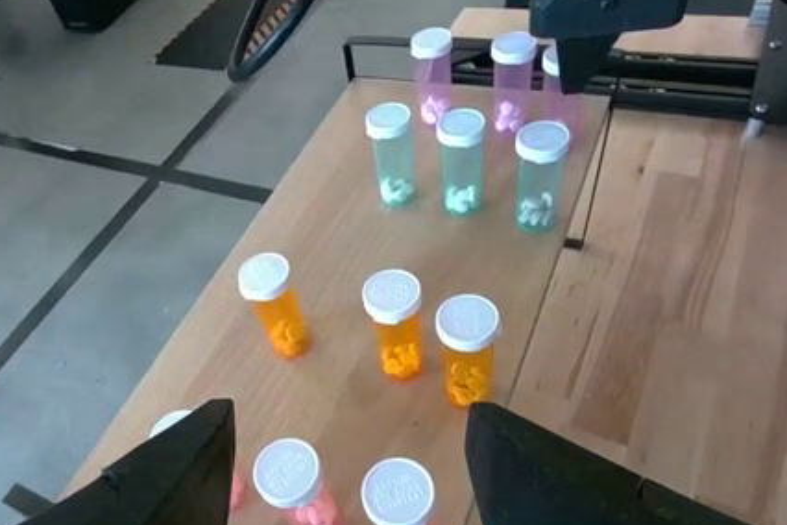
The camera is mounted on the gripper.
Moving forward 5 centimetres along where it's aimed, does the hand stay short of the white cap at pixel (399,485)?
Yes
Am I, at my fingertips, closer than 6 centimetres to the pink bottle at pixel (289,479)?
No
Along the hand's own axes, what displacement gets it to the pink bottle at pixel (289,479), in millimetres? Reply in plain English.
The fingertips will meet the pink bottle at pixel (289,479) after a gripper-frame move of 17 millimetres to the left, 80 millimetres down and 101 millimetres forward.
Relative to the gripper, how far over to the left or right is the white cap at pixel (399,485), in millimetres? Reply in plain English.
Measured left/right from the fingertips, the white cap at pixel (399,485) sits 24 millimetres to the right.
